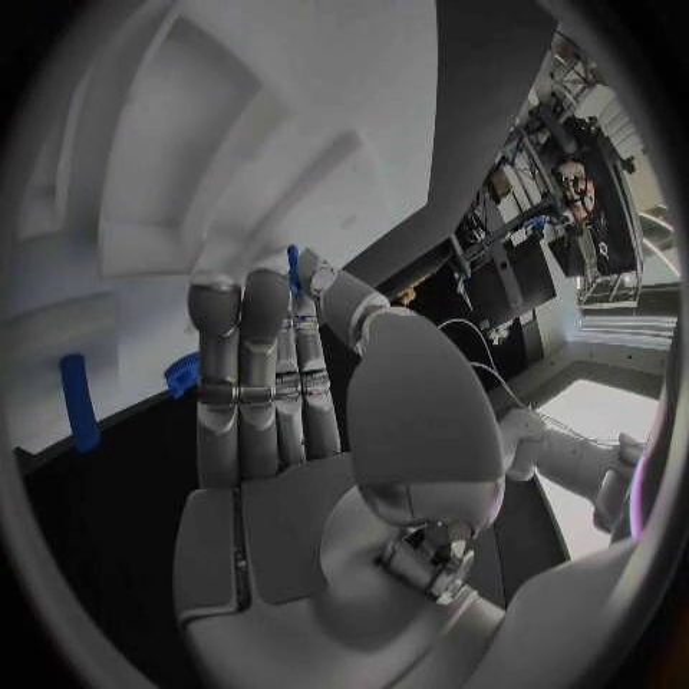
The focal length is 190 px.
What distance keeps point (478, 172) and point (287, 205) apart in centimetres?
25.1

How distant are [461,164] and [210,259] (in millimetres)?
236

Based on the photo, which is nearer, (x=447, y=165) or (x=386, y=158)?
(x=386, y=158)

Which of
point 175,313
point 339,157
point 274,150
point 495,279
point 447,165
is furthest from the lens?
point 495,279

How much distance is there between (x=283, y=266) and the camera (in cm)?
15.0

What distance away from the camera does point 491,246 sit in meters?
0.776

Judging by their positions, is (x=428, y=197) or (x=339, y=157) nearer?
(x=339, y=157)

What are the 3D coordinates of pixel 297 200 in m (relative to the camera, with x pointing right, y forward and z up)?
(-0.023, 0.094, 0.064)

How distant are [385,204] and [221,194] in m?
0.138

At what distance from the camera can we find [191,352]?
0.593ft

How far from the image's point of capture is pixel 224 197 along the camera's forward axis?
0.066 meters

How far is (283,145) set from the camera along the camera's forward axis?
2.39 inches

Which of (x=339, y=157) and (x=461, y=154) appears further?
(x=461, y=154)

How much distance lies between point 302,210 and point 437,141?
11.3 centimetres

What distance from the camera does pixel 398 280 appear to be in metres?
1.239

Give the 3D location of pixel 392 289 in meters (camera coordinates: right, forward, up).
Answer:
(0.372, 1.271, 0.299)

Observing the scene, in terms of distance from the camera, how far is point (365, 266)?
1.083ft

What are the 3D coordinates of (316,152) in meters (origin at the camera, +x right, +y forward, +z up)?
(-0.010, 0.072, 0.071)

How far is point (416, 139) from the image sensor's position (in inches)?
3.57

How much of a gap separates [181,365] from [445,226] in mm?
494

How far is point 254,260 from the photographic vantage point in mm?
120

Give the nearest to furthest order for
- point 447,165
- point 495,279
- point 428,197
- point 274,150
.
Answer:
point 274,150 → point 447,165 → point 428,197 → point 495,279

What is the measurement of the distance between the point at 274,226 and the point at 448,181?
200 mm
